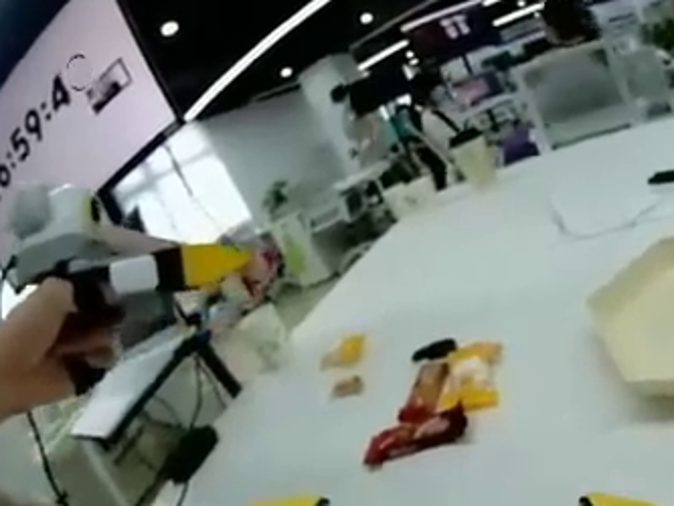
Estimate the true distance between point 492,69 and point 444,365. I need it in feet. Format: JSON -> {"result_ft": 9.3}
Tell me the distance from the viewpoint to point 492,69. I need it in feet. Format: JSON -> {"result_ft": 8.8}
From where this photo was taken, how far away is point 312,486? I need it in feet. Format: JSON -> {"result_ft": 1.1}
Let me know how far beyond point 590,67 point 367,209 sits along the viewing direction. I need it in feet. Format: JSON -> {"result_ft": 8.1}
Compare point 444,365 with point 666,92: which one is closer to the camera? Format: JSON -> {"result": "point 444,365"}
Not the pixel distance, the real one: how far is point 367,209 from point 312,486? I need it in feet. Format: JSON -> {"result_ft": 11.9}
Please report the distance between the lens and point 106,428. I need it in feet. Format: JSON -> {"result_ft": 1.9}
